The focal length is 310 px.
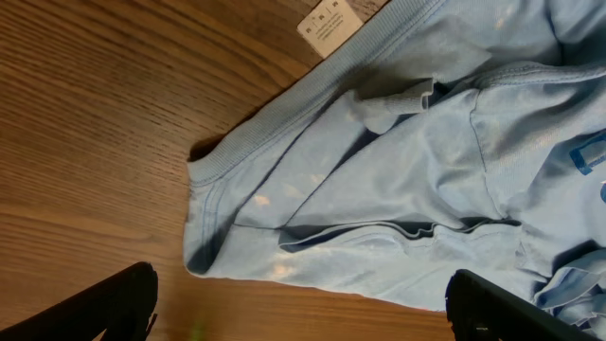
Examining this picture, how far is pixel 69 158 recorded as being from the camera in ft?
0.607

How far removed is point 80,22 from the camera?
0.144 metres

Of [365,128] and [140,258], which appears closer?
[365,128]

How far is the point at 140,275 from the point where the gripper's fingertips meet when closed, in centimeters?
4.6

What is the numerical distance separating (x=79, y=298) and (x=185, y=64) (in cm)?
12.6

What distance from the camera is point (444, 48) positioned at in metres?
0.167

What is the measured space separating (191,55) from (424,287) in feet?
0.914

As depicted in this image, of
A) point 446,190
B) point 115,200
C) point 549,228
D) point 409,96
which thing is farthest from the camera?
point 549,228

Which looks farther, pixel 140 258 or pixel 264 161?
pixel 140 258

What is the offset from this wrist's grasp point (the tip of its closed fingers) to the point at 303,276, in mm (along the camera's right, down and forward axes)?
(0, 56, 168)

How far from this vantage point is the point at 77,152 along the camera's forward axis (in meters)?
0.184

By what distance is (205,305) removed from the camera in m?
0.288

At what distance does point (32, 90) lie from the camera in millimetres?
160

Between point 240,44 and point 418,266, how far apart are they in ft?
0.767

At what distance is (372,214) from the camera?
228 millimetres

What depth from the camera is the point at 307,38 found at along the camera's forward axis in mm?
159

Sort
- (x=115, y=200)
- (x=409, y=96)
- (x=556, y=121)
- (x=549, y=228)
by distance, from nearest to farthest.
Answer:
1. (x=409, y=96)
2. (x=556, y=121)
3. (x=115, y=200)
4. (x=549, y=228)

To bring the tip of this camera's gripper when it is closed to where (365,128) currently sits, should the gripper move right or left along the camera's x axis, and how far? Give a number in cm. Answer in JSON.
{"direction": "right", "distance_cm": 3.8}

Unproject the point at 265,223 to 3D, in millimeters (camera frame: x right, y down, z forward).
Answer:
(-29, 38, 228)

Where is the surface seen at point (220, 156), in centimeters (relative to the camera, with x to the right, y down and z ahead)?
(-5.1, -0.9, 18.8)

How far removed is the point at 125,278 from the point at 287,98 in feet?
0.405

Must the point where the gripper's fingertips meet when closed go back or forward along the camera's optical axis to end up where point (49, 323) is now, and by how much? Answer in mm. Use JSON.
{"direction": "back", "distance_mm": 37}

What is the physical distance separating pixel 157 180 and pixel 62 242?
97 millimetres

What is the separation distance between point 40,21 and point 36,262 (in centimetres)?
18.6

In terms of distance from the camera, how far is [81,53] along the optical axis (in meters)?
0.152

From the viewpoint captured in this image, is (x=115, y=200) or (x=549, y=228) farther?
(x=549, y=228)

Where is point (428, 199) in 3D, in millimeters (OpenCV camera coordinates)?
(93, 21, 231)
